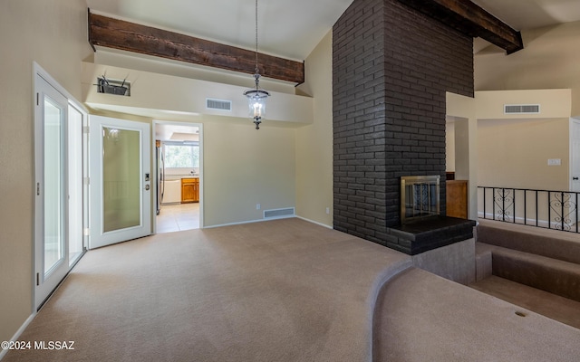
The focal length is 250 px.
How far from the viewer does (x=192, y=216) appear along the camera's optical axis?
623 centimetres

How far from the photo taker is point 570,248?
3.92 m

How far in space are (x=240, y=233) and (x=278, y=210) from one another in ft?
4.54

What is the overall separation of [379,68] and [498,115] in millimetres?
3159

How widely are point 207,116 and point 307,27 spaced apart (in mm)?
2483

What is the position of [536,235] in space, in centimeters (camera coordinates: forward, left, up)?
(427, -420, -93)

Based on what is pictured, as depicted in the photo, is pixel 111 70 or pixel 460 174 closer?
pixel 111 70

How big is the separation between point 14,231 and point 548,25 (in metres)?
8.16

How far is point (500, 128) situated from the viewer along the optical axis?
19.5ft

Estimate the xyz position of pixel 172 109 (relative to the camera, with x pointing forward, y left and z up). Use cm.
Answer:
(395, 185, 112)

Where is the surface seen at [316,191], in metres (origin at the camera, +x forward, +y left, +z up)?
(5.23, -0.56, -0.22)

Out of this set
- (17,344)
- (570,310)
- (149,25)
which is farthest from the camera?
(149,25)

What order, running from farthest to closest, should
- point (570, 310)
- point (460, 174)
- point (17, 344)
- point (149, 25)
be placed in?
point (460, 174) > point (149, 25) > point (570, 310) > point (17, 344)

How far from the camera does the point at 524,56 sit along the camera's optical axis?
5.25 m

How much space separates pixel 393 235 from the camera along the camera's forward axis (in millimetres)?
3518

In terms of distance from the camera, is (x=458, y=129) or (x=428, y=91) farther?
(x=458, y=129)

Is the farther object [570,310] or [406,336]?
[570,310]

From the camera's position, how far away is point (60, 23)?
264cm

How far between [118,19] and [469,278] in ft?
22.5

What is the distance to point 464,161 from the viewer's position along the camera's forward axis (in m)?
4.97

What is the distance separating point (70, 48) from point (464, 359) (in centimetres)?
481

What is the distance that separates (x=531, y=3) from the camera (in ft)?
13.6

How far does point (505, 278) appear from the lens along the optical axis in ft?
14.0
